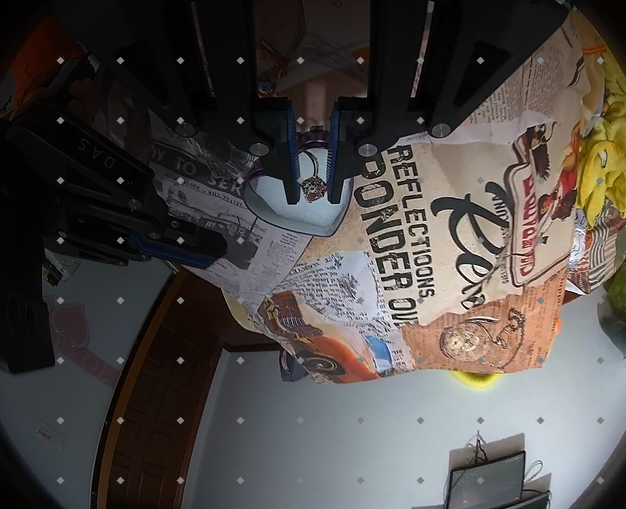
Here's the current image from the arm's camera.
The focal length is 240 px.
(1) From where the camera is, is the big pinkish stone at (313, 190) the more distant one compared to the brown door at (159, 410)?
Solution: no
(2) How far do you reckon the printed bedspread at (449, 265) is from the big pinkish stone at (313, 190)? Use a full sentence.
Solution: From the printed bedspread at (449, 265) to the big pinkish stone at (313, 190) it is 217 mm.
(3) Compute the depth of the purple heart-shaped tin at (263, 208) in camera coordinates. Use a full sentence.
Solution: The camera is separated from the purple heart-shaped tin at (263, 208) by 230 mm.
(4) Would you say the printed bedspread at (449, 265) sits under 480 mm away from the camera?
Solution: yes
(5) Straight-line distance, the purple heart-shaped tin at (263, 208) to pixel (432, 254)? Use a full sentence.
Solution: A straight line from the purple heart-shaped tin at (263, 208) to pixel (432, 254) would be 204 mm long.
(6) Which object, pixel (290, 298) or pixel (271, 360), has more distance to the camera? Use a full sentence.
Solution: Of pixel (290, 298) and pixel (271, 360), the one sitting further away is pixel (271, 360).
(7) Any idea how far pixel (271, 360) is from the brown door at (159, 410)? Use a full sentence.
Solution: distance from pixel (271, 360) to the brown door at (159, 410) is roughly 1054 mm
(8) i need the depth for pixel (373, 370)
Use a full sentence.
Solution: The estimated depth of pixel (373, 370) from the camera is 663 mm.
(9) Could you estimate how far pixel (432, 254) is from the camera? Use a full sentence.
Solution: From the lens, pixel (432, 254) is about 269 mm away.
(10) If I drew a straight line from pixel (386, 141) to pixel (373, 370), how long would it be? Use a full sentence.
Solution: The real-world distance between pixel (386, 141) and pixel (373, 370) is approximately 725 mm.
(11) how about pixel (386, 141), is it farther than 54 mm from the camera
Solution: yes
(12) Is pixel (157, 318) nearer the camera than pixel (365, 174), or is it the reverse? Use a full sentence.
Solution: In this photo, of pixel (157, 318) and pixel (365, 174), the one closer to the camera is pixel (365, 174).
